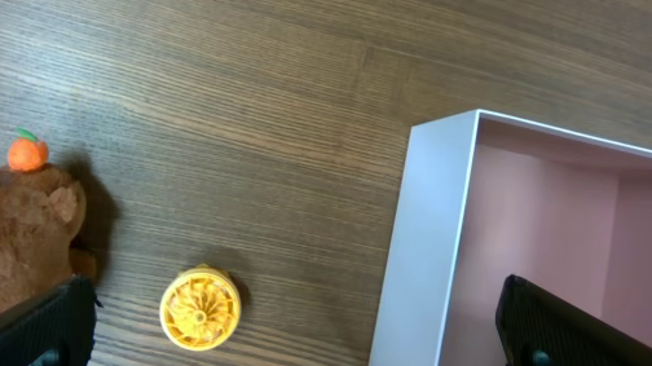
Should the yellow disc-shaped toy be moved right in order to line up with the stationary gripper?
yep
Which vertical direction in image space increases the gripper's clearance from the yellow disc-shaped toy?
up
